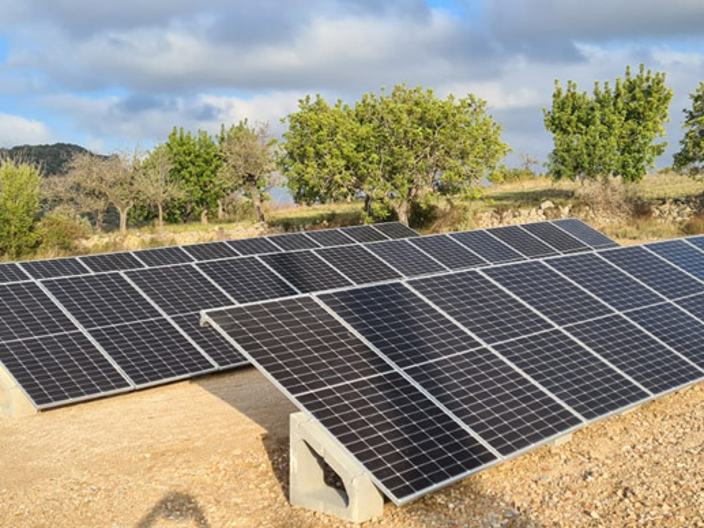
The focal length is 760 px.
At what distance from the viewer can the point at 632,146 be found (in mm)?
44705

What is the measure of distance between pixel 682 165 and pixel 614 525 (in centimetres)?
3768

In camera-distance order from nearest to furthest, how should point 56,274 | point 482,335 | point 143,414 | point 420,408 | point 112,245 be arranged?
point 420,408 < point 482,335 < point 143,414 < point 56,274 < point 112,245

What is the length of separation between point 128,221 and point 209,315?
62.6 metres

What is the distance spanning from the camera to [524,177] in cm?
7077

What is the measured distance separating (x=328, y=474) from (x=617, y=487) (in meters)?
3.58

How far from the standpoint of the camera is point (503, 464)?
1003cm

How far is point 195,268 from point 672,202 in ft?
110

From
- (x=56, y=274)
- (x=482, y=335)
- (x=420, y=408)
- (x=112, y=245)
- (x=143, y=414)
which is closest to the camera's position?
(x=420, y=408)

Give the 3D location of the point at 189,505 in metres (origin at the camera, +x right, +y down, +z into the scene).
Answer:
(-1.95, 2.91, 9.19)

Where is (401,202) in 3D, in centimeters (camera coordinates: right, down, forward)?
(241, -305, 3749)

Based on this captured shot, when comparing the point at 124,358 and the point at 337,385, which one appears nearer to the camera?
the point at 337,385

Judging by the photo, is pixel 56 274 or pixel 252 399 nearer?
pixel 252 399

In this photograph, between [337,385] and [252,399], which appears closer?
[337,385]

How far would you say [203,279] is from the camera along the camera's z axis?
57.3ft

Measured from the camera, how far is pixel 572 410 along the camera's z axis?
32.0 ft

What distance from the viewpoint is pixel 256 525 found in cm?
860

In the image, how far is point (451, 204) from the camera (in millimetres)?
39049

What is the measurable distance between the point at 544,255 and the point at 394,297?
43.5 ft

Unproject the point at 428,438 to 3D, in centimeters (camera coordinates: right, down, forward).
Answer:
(85, 195, 850)

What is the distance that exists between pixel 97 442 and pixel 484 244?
1412cm

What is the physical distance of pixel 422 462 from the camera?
8.16m

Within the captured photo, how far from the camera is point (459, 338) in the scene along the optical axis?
10.5 meters
